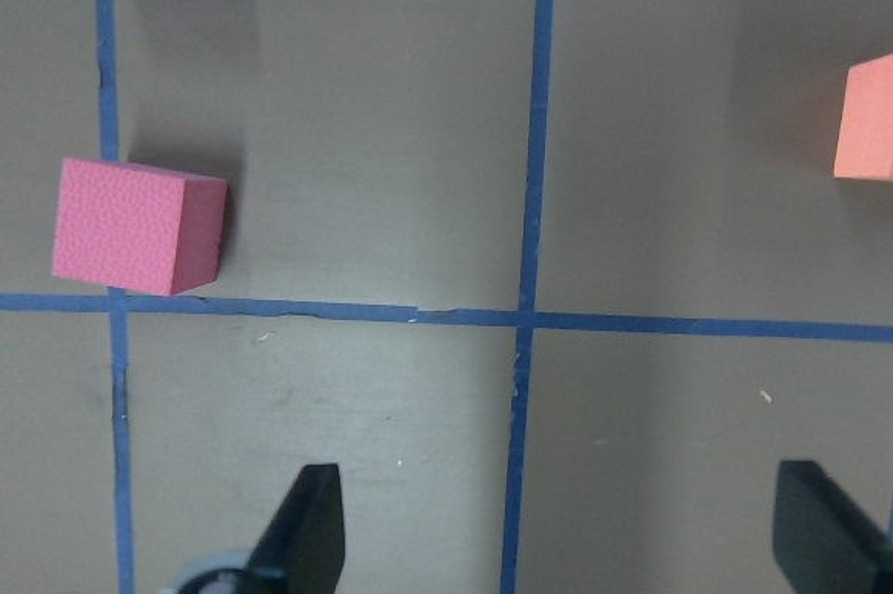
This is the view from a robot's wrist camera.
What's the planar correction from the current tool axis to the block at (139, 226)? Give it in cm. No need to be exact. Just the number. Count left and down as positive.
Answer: 20, -3
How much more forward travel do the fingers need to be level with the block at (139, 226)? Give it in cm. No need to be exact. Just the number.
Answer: 20
